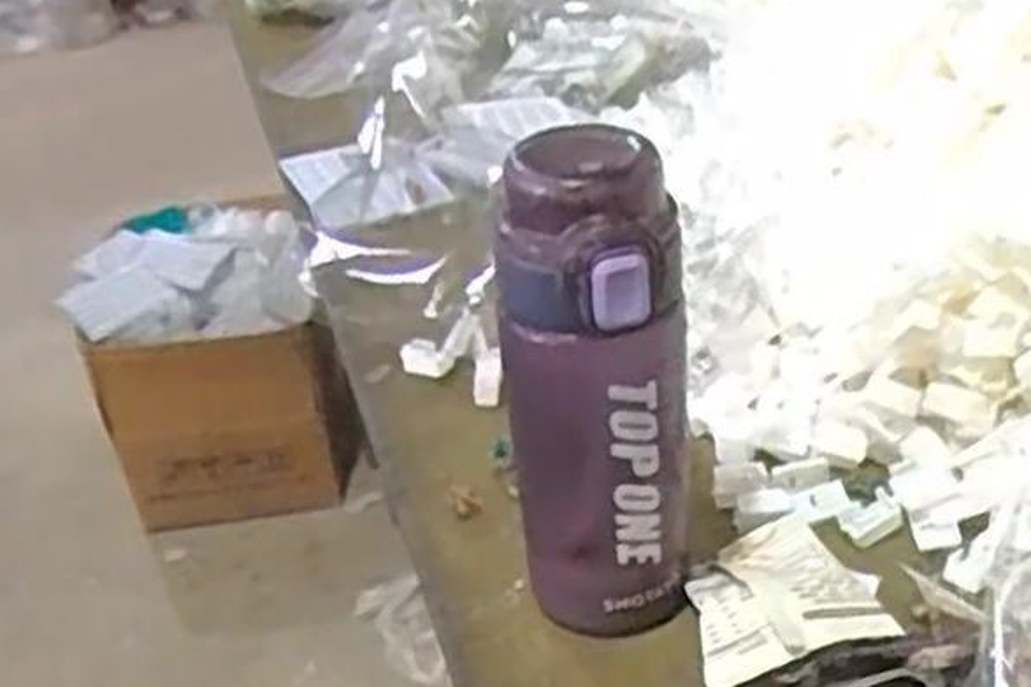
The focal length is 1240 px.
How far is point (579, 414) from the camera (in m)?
0.455
